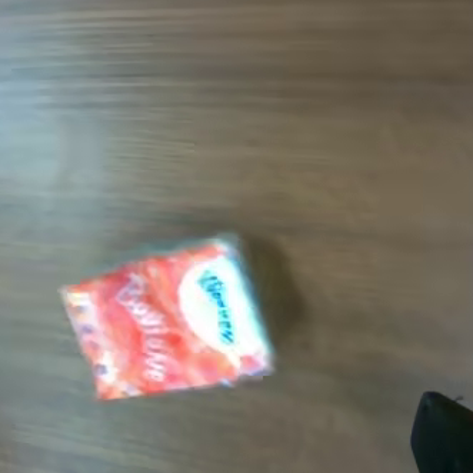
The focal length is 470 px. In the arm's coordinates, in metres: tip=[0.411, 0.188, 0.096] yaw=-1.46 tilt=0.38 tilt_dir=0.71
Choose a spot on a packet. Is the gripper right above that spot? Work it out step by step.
Packet: pixel (166, 319)
Where the gripper would land: (236, 314)
Gap right in the picture: about -0.027 m
Gap up in the picture: about -0.004 m
Picture right, in the arm's axes = (cos(yaw), sin(yaw)) = (cos(-1.46), sin(-1.46)) = (0.111, -0.994)
Picture up, in the arm's axes = (-sin(yaw), cos(yaw)) = (0.994, 0.111)
Move = gap right * picture right + gap up * picture up = -0.027 * (0.111, -0.994) + (-0.004) * (0.994, 0.111) = (-0.007, 0.026) m
New position = tip + move = (0.411, 0.188) + (-0.007, 0.026) = (0.404, 0.214) m
Distance to move = sqrt((-0.007)^2 + 0.026^2) = 0.027 m
Lined up (within 0.02 m)? 0.027 >= 0.02, so no
